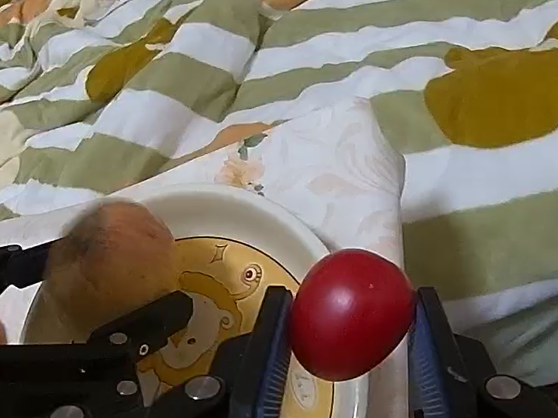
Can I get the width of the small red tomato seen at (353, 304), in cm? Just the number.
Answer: 2.8
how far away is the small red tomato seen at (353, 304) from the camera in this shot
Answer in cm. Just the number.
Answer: 10.6
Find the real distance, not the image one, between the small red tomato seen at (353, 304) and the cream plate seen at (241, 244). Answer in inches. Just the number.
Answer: 5.7
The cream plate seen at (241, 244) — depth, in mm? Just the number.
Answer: 238
